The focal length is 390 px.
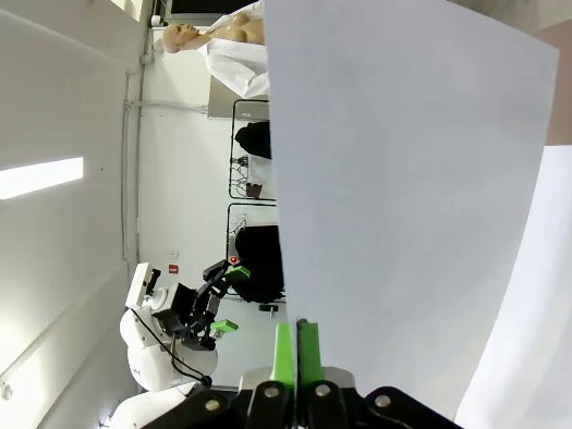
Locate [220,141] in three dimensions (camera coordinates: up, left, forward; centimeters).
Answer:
(82.8, 73.5, 433.6)

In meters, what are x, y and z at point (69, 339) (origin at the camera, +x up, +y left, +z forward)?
(-1.032, 1.833, 2.848)

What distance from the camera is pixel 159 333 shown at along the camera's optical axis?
0.631m

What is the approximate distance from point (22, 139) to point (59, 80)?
0.637m

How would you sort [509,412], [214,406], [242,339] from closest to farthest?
[214,406]
[509,412]
[242,339]

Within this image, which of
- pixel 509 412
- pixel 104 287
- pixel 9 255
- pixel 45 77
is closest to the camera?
pixel 509 412

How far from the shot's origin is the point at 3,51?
69.51 inches

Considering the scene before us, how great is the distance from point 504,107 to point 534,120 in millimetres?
23

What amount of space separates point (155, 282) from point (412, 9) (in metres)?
0.590

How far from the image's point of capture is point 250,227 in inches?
166.53

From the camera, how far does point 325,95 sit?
125mm

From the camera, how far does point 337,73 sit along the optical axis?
0.408 feet

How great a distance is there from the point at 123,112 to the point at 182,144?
0.779 metres

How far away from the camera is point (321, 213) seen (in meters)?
0.135

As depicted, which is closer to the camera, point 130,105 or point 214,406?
point 214,406

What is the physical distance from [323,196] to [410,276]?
0.058 meters

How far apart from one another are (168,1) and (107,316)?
365.8cm

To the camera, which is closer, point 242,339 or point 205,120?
point 205,120

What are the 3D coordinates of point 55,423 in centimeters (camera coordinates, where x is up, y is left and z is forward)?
(-166.1, 188.3, 246.9)

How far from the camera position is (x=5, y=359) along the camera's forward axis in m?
1.954

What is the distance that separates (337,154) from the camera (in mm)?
132

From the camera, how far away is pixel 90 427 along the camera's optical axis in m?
3.128

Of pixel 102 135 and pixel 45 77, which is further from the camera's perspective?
pixel 102 135
